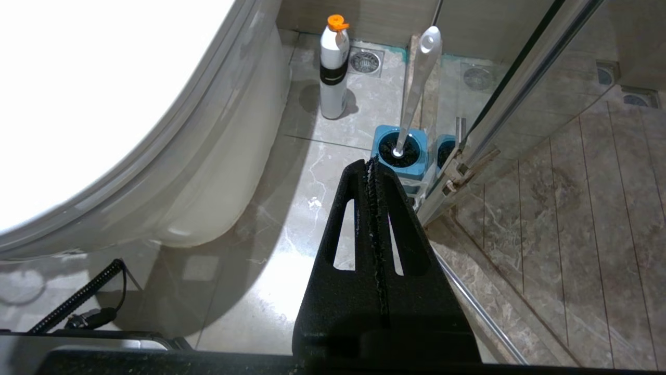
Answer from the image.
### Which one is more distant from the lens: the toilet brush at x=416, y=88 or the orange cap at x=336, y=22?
The orange cap.

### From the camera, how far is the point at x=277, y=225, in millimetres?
Around 738 millimetres.

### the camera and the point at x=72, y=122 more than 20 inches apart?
No.

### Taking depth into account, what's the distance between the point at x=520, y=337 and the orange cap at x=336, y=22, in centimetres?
Around 67.7 centimetres.

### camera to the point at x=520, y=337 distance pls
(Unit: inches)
Around 23.9 inches.

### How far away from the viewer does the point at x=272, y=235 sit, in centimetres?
Around 73.0 centimetres.

